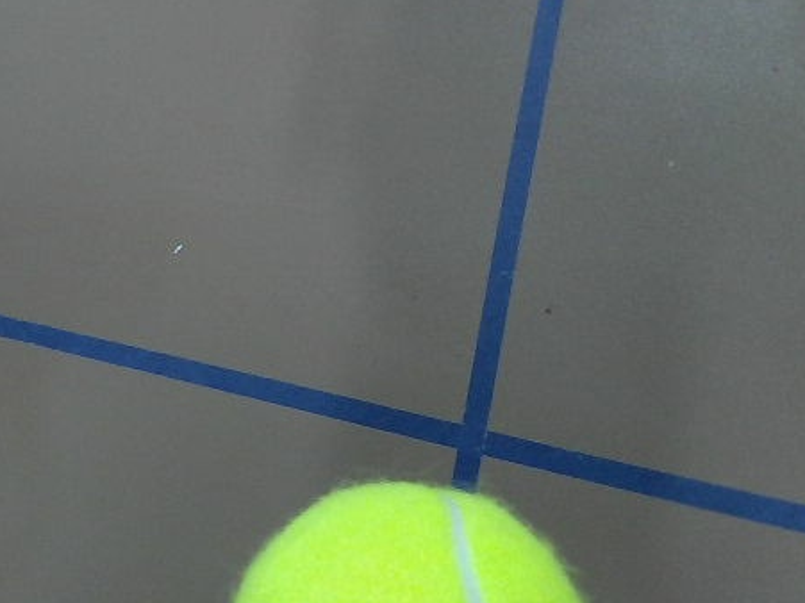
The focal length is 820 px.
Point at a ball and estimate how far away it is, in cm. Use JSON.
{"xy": [386, 559], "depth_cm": 12.9}
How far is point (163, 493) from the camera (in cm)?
36.6
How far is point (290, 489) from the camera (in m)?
0.352
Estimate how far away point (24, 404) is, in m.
0.389
